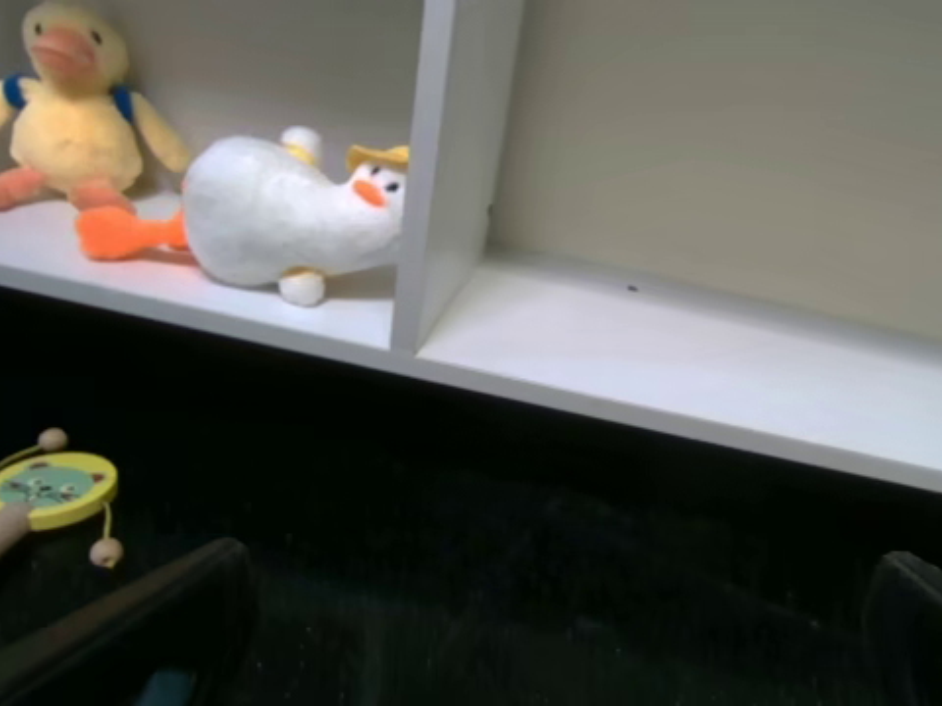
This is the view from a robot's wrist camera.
Query: Is the rattle located at [48, 491] left or right of the gripper, and by how much, in inches?
Result: Left: 9.1 inches.
Query: What advance is still needed to bring the fingertips level with the rattle located at [48, 491], in inches?
Result: 5.7 inches.
